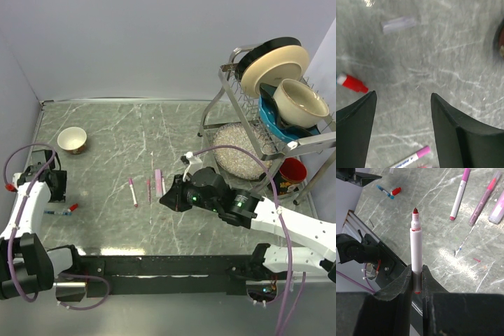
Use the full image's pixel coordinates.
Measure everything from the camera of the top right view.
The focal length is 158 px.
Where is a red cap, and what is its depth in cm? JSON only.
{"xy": [353, 83], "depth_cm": 19.7}
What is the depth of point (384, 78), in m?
0.223
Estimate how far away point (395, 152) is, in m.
0.313
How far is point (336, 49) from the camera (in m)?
0.181
